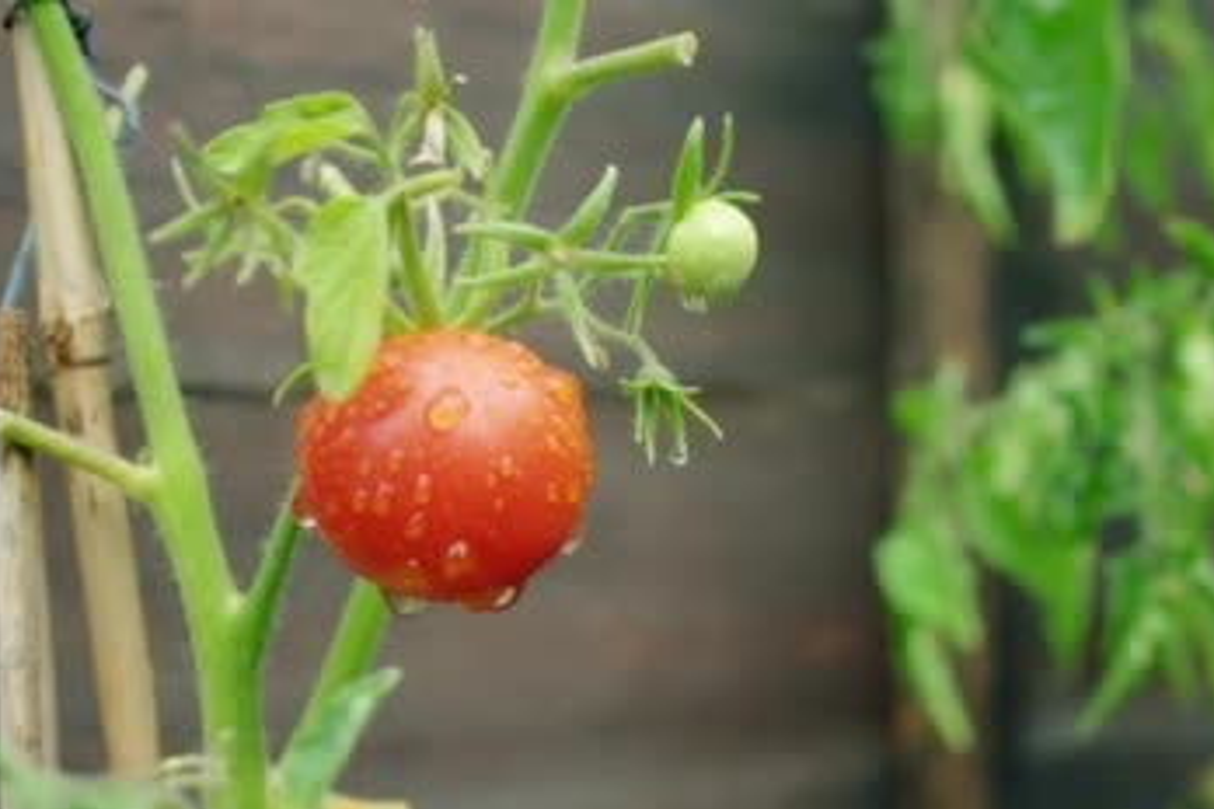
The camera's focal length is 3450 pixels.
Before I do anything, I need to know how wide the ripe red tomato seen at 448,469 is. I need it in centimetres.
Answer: about 5.9 centimetres
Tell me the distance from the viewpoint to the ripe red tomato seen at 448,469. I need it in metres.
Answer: about 0.676 metres
